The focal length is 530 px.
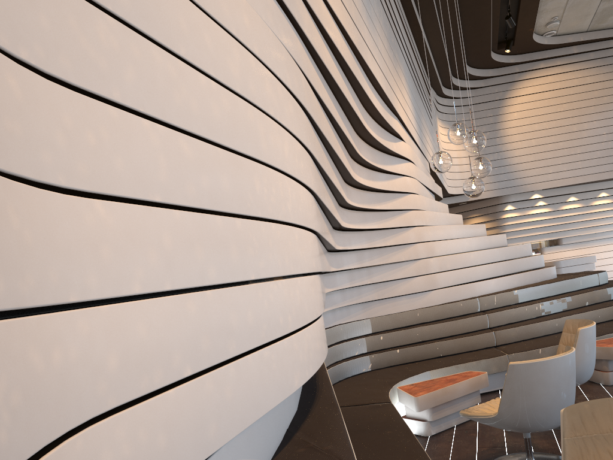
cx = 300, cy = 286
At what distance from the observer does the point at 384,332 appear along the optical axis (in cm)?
558

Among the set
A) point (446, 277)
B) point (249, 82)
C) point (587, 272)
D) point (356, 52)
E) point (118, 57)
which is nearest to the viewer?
point (118, 57)

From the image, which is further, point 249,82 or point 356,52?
point 356,52

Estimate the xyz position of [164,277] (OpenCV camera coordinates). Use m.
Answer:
(-0.27, -0.02, 1.05)

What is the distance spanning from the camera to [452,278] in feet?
19.9

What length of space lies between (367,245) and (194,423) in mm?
4307

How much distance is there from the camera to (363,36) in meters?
3.80

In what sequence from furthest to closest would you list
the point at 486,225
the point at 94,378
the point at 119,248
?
the point at 486,225, the point at 119,248, the point at 94,378

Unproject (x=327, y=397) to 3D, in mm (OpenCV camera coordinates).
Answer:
(114, 469, 2248)

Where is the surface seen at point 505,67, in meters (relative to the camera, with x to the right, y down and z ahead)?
(4.98, -5.31, 12.80)

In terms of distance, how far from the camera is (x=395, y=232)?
18.2ft

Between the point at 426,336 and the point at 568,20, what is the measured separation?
9.81 metres

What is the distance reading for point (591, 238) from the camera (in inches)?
558

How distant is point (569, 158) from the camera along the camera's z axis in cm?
1287

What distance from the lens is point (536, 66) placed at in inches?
502

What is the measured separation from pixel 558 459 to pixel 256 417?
2881mm

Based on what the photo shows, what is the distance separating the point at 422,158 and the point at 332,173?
14.0 feet

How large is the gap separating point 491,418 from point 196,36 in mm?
2803

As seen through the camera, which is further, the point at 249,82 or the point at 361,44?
the point at 361,44

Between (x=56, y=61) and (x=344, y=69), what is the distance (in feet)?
9.24

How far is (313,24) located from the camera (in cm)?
261

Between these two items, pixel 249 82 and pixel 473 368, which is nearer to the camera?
pixel 249 82

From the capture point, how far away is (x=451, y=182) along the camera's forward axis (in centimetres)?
1272
